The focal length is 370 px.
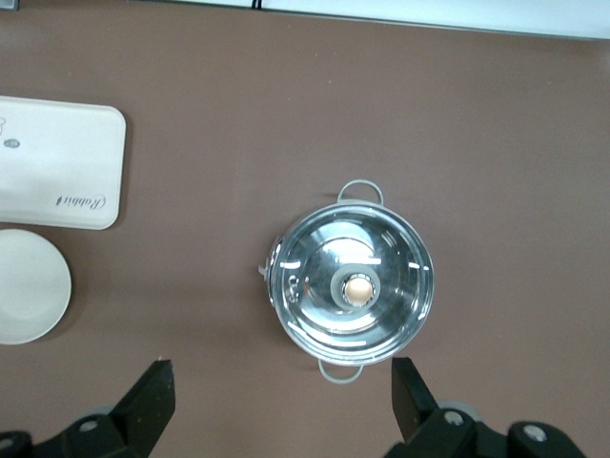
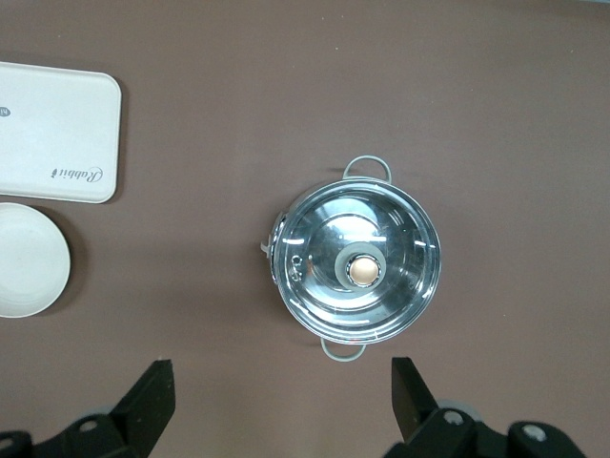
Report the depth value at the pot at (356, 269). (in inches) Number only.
19.1
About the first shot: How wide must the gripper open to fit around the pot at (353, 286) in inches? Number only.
9.7
